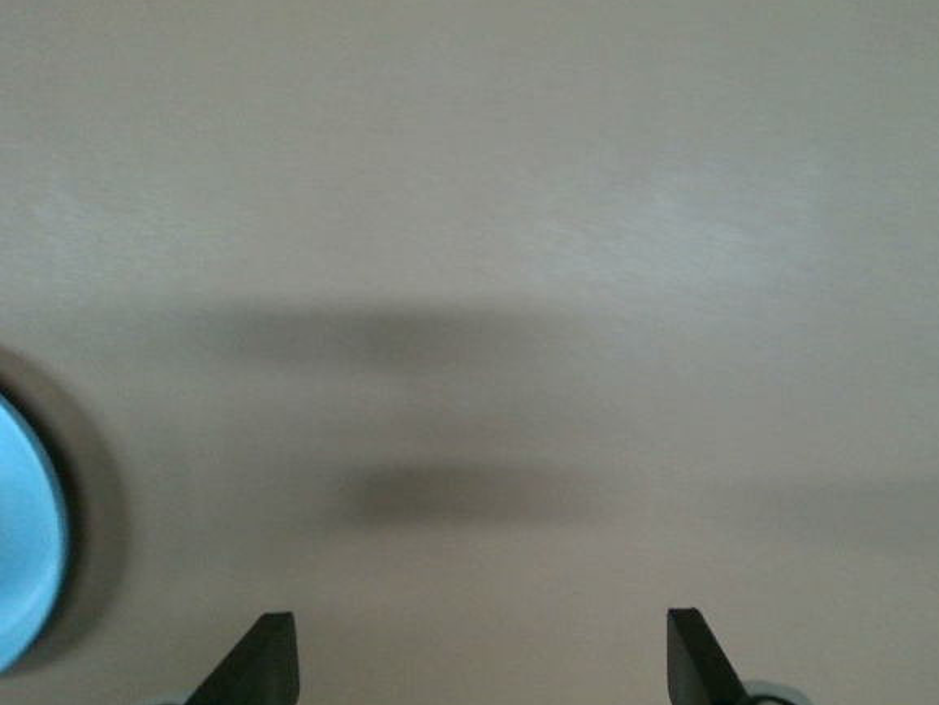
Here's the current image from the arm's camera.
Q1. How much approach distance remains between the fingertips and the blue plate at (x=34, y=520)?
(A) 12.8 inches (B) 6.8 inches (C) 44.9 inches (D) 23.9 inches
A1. (B) 6.8 inches

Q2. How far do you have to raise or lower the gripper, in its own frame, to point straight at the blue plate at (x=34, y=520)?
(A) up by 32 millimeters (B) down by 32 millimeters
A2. (B) down by 32 millimeters

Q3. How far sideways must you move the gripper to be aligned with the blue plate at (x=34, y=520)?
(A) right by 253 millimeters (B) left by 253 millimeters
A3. (B) left by 253 millimeters

